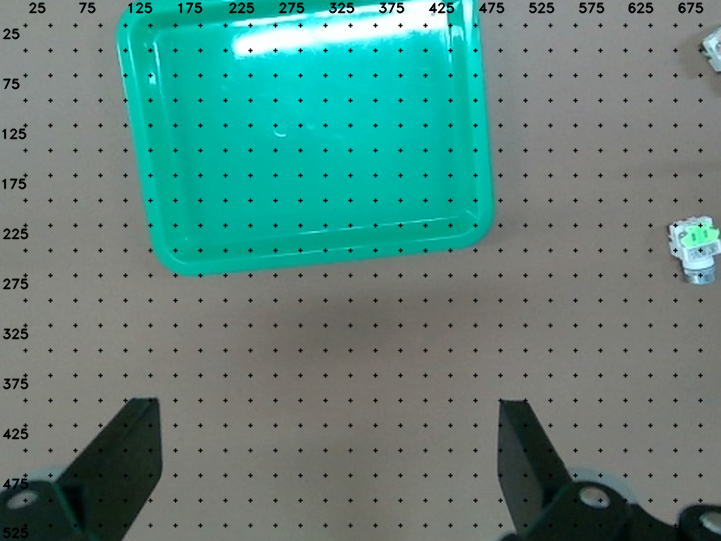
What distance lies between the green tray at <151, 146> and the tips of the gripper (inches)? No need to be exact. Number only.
17
